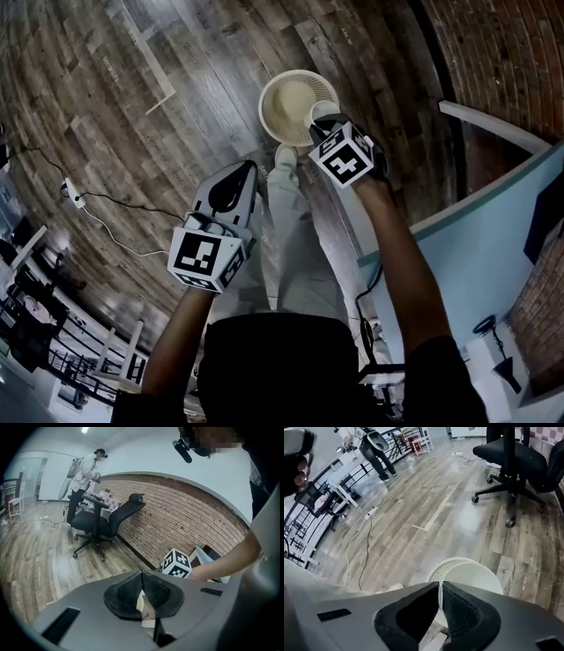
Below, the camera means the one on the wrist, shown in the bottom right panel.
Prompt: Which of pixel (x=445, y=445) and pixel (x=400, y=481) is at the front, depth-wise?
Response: pixel (x=400, y=481)

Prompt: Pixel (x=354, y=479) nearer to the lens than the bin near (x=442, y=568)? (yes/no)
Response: No

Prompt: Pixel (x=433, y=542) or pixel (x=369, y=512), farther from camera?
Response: pixel (x=369, y=512)

